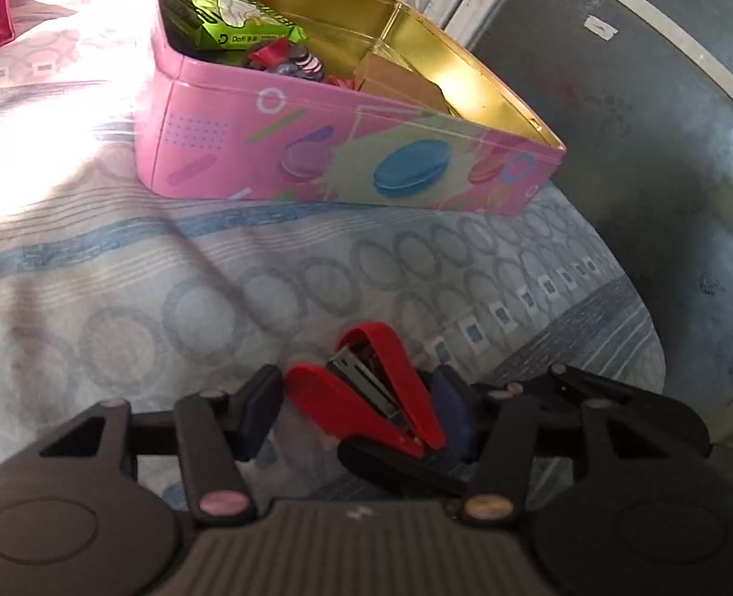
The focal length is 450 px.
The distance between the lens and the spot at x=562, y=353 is 9.7 inches.
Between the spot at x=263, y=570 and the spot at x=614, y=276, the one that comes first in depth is the spot at x=263, y=570.
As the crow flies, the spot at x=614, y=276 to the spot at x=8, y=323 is 16.9 inches.
